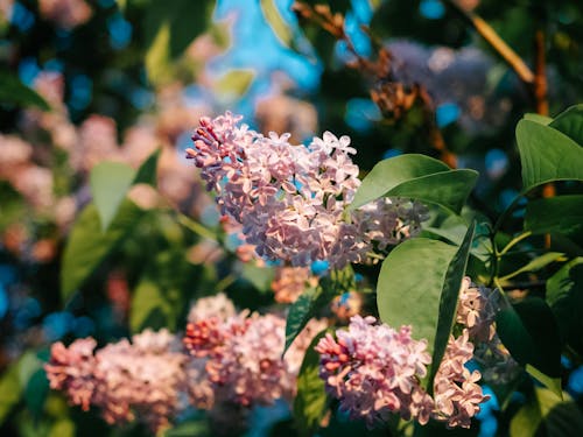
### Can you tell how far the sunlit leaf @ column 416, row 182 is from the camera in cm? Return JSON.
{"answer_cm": 59.9}

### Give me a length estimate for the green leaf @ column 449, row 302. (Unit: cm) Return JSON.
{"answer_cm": 8.4}

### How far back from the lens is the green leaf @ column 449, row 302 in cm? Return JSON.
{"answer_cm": 55.7}

